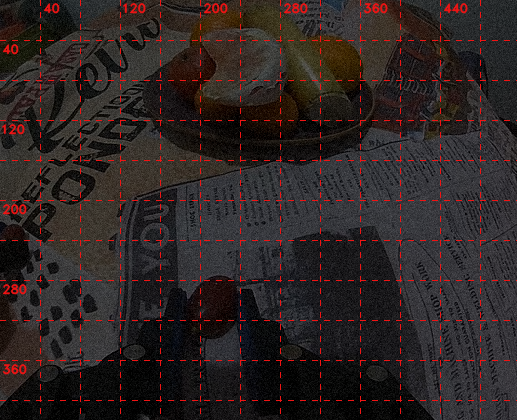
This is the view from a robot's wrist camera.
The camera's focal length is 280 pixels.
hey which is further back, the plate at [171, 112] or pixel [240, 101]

plate at [171, 112]

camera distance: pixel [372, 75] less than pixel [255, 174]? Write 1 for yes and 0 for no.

0

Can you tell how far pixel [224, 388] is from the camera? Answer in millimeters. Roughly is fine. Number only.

98

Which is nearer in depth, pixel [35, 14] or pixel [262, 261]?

pixel [262, 261]

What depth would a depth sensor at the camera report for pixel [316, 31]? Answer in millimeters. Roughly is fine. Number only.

317

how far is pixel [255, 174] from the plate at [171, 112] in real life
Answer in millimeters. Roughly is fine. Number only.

84

